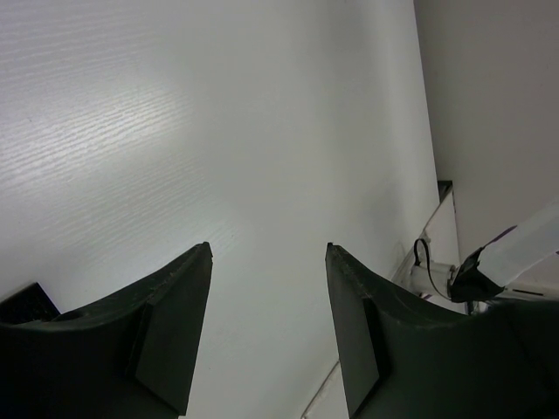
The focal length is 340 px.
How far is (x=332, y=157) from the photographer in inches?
19.01

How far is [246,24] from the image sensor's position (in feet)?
1.163

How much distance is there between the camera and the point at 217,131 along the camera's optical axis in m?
0.334

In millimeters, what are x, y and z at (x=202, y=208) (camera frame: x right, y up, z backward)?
(-76, 2, -323)

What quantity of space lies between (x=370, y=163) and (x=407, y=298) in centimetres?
50.6

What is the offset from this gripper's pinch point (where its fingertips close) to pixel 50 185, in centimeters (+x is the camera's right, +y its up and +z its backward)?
(-15.1, 3.5, -8.1)

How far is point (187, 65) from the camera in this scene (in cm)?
30.5

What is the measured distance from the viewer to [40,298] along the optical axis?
0.228 metres

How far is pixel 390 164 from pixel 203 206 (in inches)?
16.37

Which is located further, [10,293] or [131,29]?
[131,29]

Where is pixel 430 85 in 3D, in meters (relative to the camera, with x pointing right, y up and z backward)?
(0.342, 0.288, -0.788)

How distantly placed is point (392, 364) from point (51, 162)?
25.2 centimetres

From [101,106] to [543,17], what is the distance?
768 mm

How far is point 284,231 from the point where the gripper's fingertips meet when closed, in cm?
26.4

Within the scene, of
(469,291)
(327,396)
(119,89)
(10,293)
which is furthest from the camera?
(469,291)

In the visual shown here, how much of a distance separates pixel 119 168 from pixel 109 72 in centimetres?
7.1

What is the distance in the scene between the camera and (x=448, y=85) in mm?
767

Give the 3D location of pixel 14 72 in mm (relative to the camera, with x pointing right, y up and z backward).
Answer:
(-169, 86, -214)

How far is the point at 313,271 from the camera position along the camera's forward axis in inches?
18.09

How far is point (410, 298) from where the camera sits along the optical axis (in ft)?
0.283

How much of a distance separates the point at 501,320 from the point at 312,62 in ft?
1.478

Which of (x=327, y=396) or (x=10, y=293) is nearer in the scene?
(x=10, y=293)

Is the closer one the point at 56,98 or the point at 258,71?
the point at 56,98

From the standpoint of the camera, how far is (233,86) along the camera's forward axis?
0.345m

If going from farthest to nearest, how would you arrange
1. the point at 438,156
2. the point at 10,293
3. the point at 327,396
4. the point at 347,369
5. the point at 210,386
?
the point at 438,156
the point at 327,396
the point at 210,386
the point at 10,293
the point at 347,369

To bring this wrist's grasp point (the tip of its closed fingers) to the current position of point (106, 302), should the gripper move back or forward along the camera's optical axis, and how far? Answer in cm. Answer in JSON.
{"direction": "back", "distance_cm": 6.5}

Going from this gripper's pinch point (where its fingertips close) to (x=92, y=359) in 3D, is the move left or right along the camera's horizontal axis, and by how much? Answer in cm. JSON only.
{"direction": "left", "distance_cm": 2.6}
